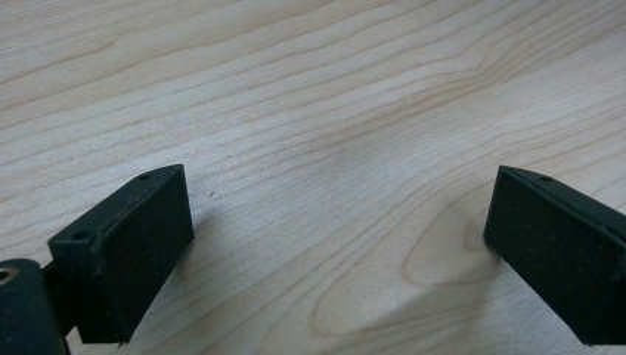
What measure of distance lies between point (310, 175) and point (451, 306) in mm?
56

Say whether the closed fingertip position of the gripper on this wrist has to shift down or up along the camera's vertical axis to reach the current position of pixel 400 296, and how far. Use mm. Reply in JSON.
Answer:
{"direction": "down", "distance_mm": 27}

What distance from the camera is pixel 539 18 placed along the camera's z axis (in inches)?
5.38

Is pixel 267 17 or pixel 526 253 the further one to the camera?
pixel 267 17

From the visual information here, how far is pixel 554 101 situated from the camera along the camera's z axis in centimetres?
11.8

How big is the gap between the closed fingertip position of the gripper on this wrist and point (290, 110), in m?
0.036

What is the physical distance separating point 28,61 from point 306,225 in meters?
0.127

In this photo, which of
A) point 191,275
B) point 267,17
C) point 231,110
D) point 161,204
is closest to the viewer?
point 161,204

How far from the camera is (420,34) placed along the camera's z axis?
0.132 metres

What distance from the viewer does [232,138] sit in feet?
0.363

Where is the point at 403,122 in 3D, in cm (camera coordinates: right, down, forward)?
(3.3, -2.0, 11.4)

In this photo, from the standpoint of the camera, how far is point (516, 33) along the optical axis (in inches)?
5.23

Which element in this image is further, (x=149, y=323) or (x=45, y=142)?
(x=45, y=142)

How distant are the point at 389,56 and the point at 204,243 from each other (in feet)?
0.319

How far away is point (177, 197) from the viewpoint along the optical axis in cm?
7.8

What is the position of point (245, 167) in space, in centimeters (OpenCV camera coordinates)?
(-2.2, -0.3, 10.6)

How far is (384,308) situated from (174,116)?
0.094 metres

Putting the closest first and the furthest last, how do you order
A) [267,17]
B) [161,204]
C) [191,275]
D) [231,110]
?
[161,204], [191,275], [231,110], [267,17]

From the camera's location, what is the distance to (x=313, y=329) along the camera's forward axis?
3.38 inches

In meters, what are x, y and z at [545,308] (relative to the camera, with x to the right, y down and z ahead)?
(0.065, 0.037, 0.088)

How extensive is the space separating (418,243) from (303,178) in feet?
0.134

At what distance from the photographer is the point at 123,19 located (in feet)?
0.441

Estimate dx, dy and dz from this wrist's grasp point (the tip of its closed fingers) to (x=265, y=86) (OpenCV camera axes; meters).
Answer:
(-0.028, -0.041, 0.008)

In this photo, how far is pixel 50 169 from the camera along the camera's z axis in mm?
105

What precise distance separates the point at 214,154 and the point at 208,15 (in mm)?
68

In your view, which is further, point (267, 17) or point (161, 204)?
point (267, 17)

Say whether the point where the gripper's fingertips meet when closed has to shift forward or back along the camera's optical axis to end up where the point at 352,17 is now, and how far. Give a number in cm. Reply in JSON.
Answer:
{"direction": "forward", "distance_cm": 2.4}
